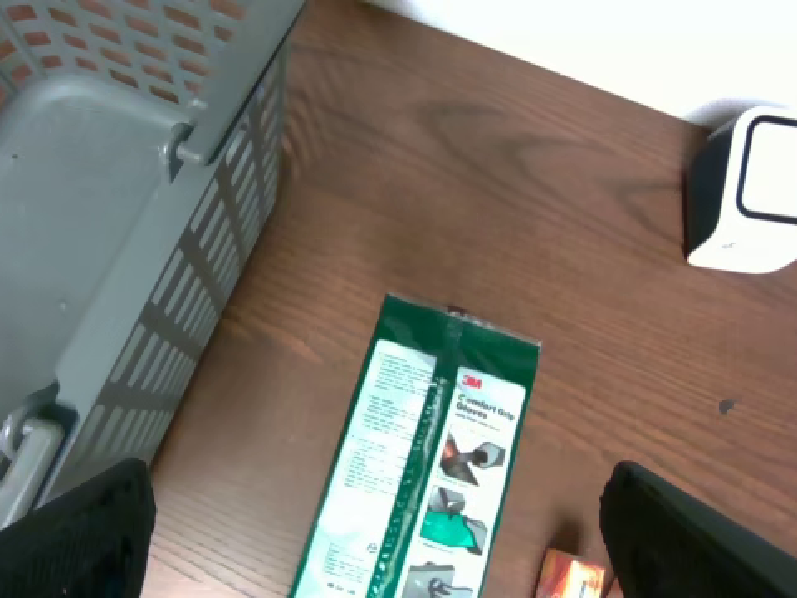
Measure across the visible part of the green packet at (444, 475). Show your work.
Physical size: about 13.5 cm
Edges: (340, 444), (506, 494)
Size in pixels = sqrt((506 - 340)^2 + (494 - 444)^2) = 173 px
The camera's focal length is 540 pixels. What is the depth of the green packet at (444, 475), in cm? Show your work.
Depth = focal length * physical size / size in pixels = 540 * 13.5 / 173 = 42.1 cm
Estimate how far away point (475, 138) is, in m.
0.51
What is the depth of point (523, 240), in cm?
48.6
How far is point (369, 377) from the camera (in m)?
0.44
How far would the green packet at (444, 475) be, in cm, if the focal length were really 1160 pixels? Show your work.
Depth = focal length * physical size / size in pixels = 1160 * 13.5 / 173 = 90.5 cm
